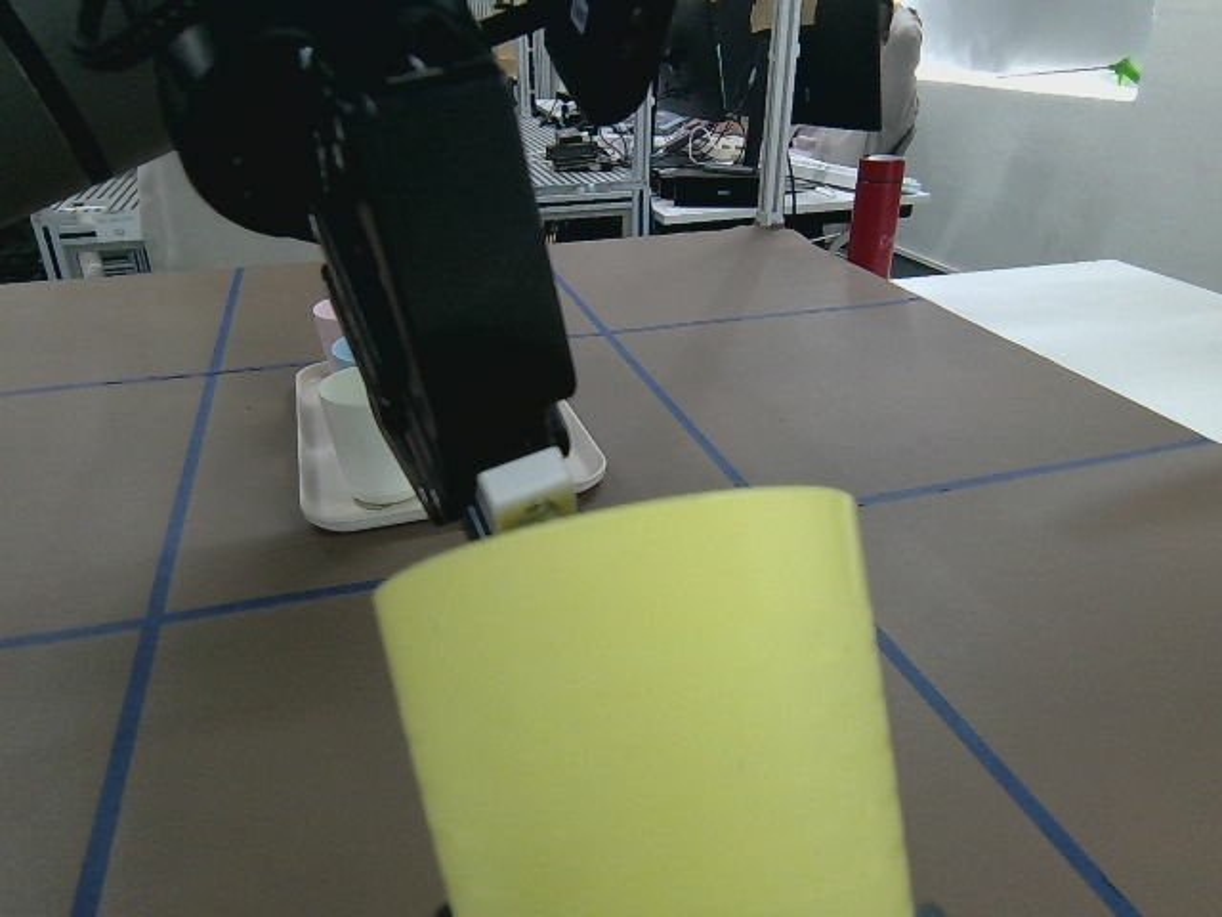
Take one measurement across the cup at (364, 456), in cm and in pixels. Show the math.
Real span ≈ 9.8 cm
Endpoints: (329, 377), (387, 506)
Span in pixels = √((387 - 329)² + (506 - 377)²) = 141 px
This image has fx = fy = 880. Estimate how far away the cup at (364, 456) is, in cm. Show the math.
Distance = focal length · real span / span in pixels = 880 · 9.8 / 141 = 61.2 cm
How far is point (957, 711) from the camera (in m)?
0.448
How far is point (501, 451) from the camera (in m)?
0.205
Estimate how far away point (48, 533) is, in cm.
60.1
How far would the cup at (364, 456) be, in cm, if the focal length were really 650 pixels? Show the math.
Distance = focal length · real span / span in pixels = 650 · 9.8 / 141 = 45.2 cm
